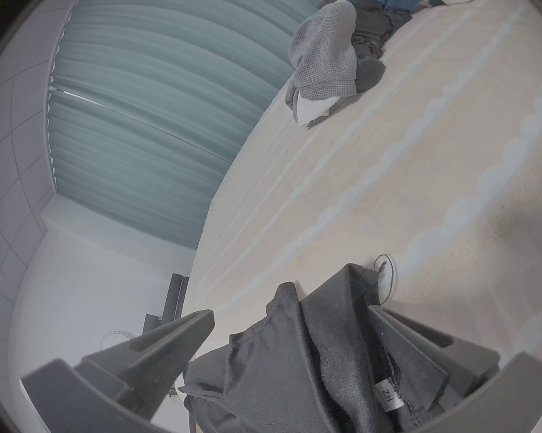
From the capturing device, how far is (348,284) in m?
0.09

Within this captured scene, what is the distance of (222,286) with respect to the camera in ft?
1.19

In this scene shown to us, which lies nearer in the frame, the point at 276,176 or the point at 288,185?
the point at 288,185

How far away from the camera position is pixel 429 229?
77 mm

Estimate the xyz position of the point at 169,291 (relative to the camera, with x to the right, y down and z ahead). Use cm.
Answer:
(-132.5, 93.4, 185.8)

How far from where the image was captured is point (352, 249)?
122mm

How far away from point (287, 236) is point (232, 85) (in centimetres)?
148.2

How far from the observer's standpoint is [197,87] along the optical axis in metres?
1.14

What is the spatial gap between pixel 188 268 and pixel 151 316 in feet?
2.69

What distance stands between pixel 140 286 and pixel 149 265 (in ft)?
1.00

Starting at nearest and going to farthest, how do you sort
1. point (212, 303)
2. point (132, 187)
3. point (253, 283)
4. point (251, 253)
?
point (253, 283) → point (251, 253) → point (212, 303) → point (132, 187)

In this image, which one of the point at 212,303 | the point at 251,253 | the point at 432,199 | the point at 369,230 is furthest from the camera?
the point at 212,303

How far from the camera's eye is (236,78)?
3.681ft

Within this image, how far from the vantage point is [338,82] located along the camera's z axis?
0.17 metres

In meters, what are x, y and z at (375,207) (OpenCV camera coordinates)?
(0.081, -0.008, 0.117)

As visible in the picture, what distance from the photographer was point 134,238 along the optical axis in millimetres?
1935

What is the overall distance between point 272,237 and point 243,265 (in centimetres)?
9.5

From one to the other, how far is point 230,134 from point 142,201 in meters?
1.44

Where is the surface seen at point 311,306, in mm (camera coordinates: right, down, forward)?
(29, 66, 112)

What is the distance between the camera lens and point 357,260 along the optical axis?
113mm

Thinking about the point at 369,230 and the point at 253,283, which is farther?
the point at 253,283

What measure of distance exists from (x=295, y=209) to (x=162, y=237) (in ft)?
8.57

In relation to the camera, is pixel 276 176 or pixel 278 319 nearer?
pixel 278 319
